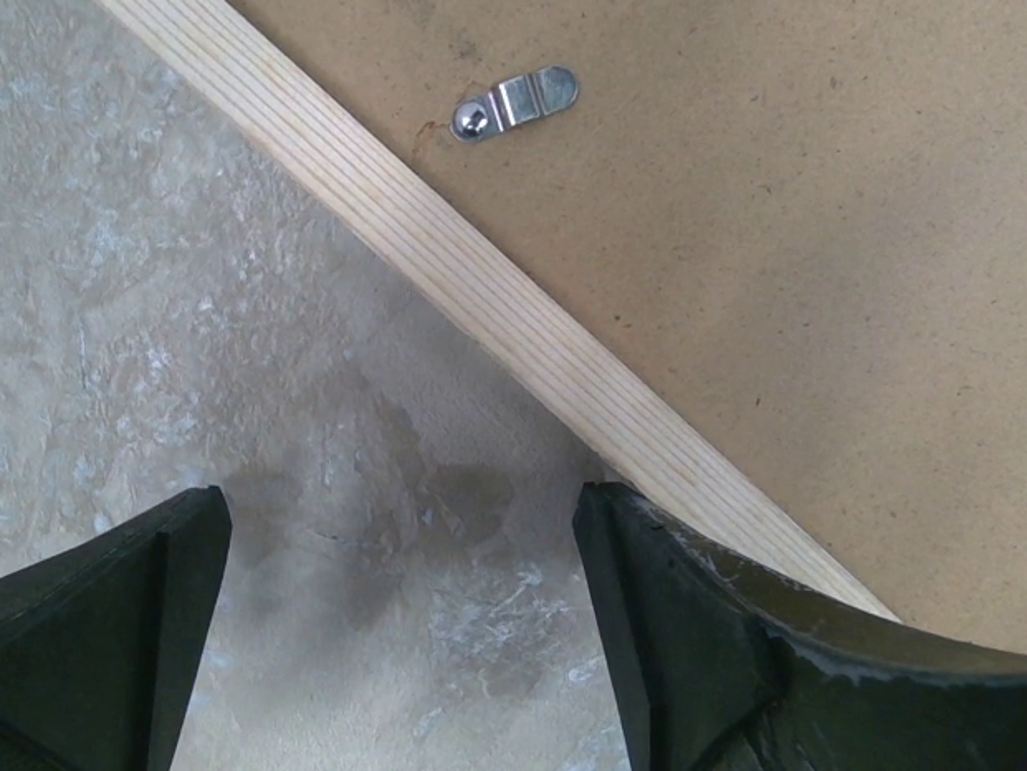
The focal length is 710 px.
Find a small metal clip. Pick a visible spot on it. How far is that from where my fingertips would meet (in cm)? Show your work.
Where the fingertips would meet: pixel (406, 501), depth ≈ 14.8 cm
Small metal clip: pixel (538, 93), depth ≈ 13.6 cm
Ahead = object depth - fingertip depth = 13.6 - 14.8 = -1.2 cm
Right of the fingertips ≈ 2.6 cm
Down from the fingertips ≈ -8.0 cm
Distance = sqrt(ahead^2 + right^2 + down^2) = sqrt((-1.2)^2 + 2.6^2 + (-8.0)^2) = 8.5 cm
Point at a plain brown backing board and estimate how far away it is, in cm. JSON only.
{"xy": [816, 209], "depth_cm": 13.8}
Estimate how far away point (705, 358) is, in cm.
14.4
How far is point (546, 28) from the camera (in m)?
0.13
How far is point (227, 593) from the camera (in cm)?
16.0
